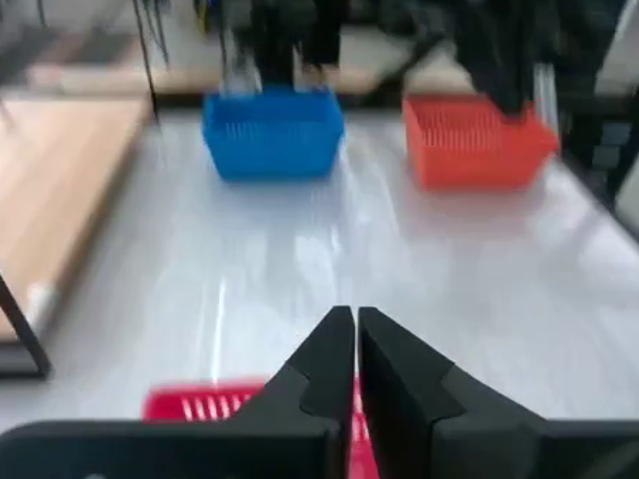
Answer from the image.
<question>How far into the scene is the point at column 461, row 255, counting from the camera (cm)?</question>
<answer>42.8</answer>
<question>what is distance of the point at column 352, row 125 to the camera
Answer in cm.</question>
<answer>61.0</answer>
<question>Need depth of the point at column 638, row 372 from the camera. Answer in cm.</question>
<answer>34.1</answer>
<question>The point at column 416, row 47 is how far from the point at column 638, row 372 (cm)?</question>
<answer>48.7</answer>
